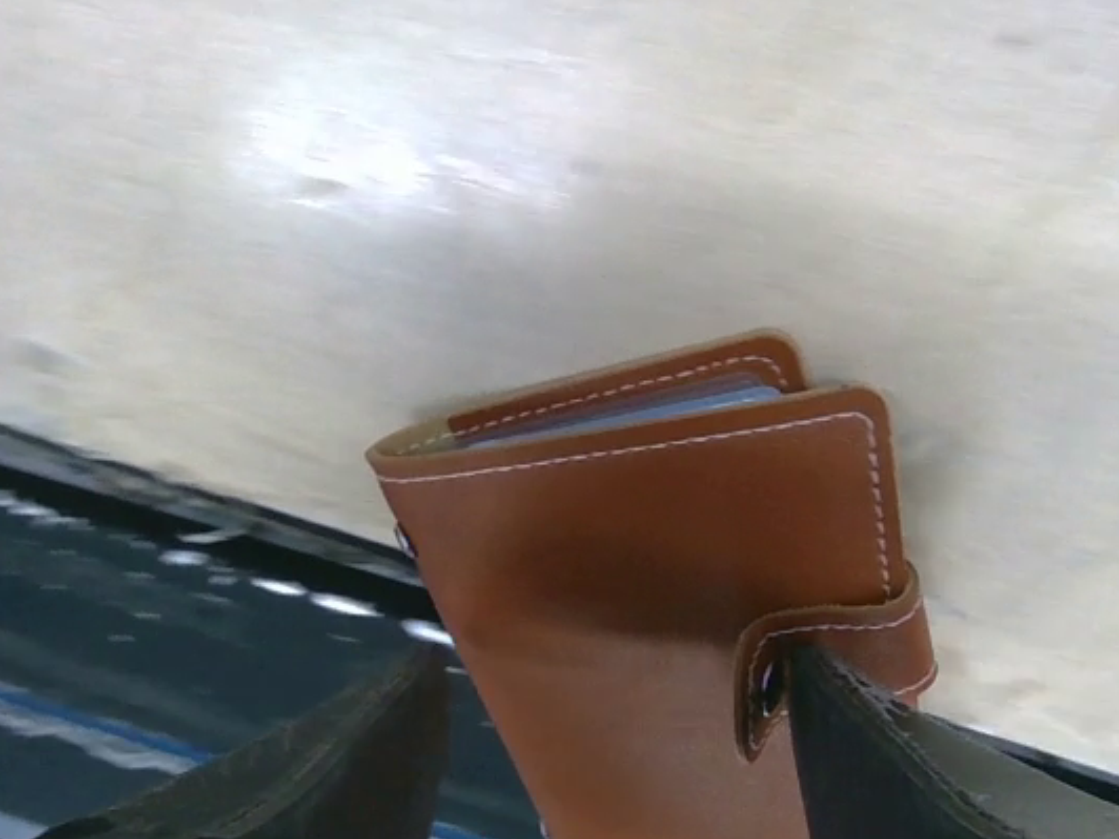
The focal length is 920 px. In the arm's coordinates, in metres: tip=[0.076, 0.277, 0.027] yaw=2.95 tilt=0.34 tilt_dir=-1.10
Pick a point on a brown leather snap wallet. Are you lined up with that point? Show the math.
Brown leather snap wallet: pixel (646, 512)
Spot straight below the gripper: (620, 667)
Offset right in the picture ≈ 0.004 m
Offset up in the picture ≈ 0.029 m
Picture right, in the arm's axes = (cos(yaw), sin(yaw)) = (cos(2.95), sin(2.95)) = (-0.982, 0.190)
Picture up, in the arm's axes = (-sin(yaw), cos(yaw)) = (-0.190, -0.982)
Move = offset right × picture right + offset up × picture up = 0.004 × (-0.982, 0.190) + 0.029 × (-0.190, -0.982) = (-0.009, -0.028) m
Goal = tip + move = (0.076, 0.277) + (-0.009, -0.028) = (0.067, 0.249) m
Length of the move = √((-0.009)² + (-0.028)²) = 0.029 m
Lined up (within 0.02 m)? 0.029 ≥ 0.02, so no
